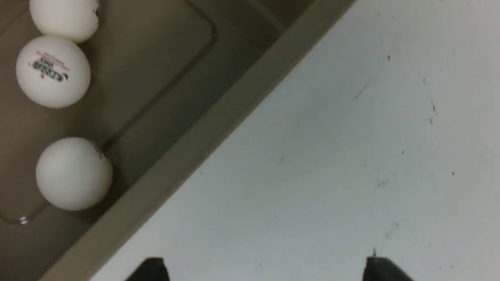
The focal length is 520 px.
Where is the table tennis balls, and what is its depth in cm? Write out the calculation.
Pixel: (73, 173)
Edge pixels: (48, 146), (97, 202)
Size in pixels = √((97 − 48)² + (202 − 146)²) = 74 px
Real size ≈ 4.0 cm
Distance from the camera = focal length × real size / size in pixels = 520 × 4.0 / 74 = 28.1 cm
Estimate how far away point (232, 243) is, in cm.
31.3
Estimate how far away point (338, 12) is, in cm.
25.6
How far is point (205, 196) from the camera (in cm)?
31.9
